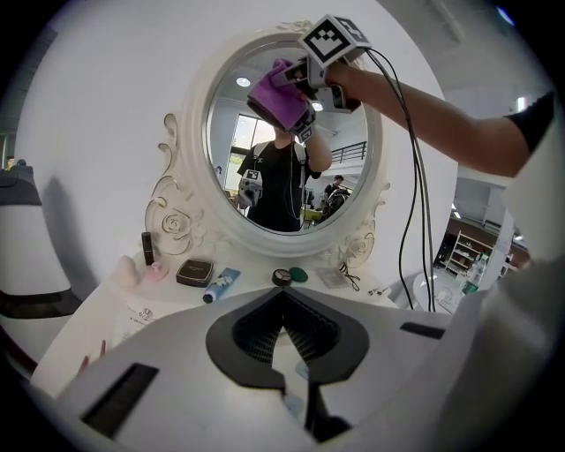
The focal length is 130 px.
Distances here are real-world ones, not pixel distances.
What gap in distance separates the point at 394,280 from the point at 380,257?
1.188ft

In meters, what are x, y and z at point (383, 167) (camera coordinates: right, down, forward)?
(0.306, -0.171, 0.326)

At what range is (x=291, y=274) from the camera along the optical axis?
33.2cm

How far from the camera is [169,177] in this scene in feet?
0.698

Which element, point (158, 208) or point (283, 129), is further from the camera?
point (283, 129)

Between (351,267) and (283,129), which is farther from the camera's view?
(351,267)

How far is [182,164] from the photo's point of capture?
0.212 meters

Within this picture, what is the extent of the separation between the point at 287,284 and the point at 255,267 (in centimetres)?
8.9

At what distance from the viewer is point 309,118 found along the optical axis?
285 millimetres

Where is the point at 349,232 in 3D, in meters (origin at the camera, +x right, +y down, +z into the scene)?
(0.196, 0.025, 0.363)

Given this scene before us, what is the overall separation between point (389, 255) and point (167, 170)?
780mm

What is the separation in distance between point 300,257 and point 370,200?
10.49 inches

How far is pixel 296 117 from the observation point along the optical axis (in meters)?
0.269

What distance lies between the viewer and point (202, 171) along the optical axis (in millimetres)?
226

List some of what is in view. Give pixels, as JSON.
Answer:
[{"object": "cloth", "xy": [278, 92]}]

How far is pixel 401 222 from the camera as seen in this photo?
1.384 feet

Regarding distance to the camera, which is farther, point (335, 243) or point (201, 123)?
point (335, 243)

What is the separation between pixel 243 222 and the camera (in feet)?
0.940
